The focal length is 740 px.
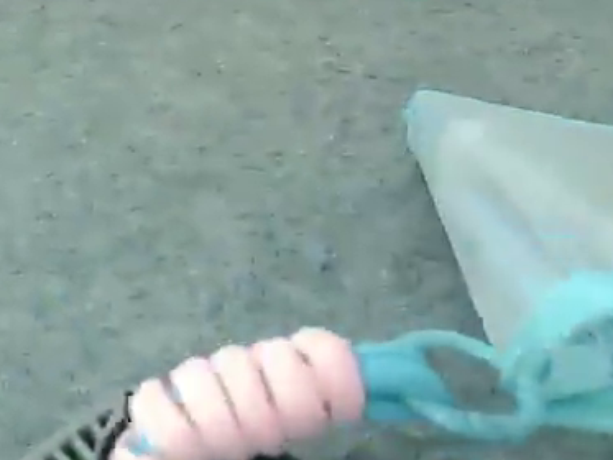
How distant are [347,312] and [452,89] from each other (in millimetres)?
125

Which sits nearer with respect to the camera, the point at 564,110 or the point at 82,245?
the point at 82,245

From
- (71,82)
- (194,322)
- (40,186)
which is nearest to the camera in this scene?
(194,322)

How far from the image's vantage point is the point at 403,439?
0.697 ft

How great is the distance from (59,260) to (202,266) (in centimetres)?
5.2

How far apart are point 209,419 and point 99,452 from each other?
0.02 m

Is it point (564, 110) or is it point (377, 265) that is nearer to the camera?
point (377, 265)

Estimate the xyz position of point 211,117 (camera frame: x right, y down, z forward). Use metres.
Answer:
(-0.040, -0.047, 0.311)

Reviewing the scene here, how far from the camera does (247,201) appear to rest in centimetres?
27.7

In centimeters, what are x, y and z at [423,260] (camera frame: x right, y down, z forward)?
(3.9, 1.1, 25.8)

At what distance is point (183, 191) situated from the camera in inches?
11.05

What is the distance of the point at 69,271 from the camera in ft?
0.83

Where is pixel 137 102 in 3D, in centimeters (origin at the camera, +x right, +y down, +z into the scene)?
(-7.3, -5.5, 31.9)

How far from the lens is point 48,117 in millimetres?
313

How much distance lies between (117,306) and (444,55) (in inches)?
7.26

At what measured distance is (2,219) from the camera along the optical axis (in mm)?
271

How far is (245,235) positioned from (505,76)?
0.14 metres

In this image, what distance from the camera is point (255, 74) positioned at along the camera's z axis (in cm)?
33.1

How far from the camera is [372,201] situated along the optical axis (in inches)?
10.92

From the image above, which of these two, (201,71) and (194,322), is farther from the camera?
(201,71)

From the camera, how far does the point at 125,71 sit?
0.34 meters

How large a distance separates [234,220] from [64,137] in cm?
8.9

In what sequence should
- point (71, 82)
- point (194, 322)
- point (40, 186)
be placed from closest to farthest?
1. point (194, 322)
2. point (40, 186)
3. point (71, 82)
